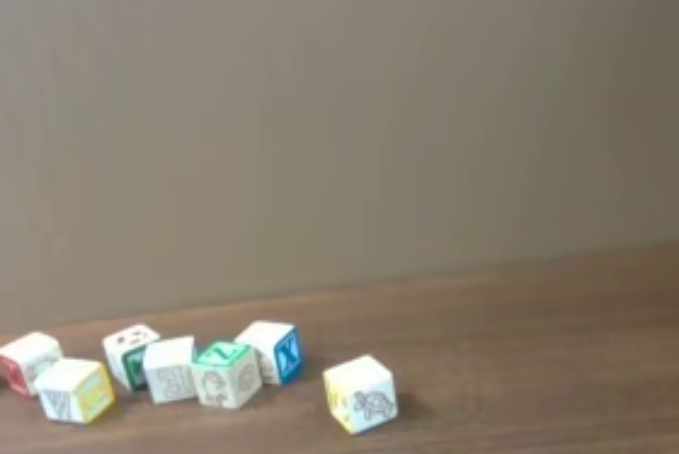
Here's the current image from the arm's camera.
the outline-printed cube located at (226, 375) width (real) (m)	0.040
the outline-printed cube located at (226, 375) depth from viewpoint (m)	0.482
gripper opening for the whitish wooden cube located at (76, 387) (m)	0.045
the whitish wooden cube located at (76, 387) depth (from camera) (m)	0.482
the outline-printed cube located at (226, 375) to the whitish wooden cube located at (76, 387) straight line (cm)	9.3
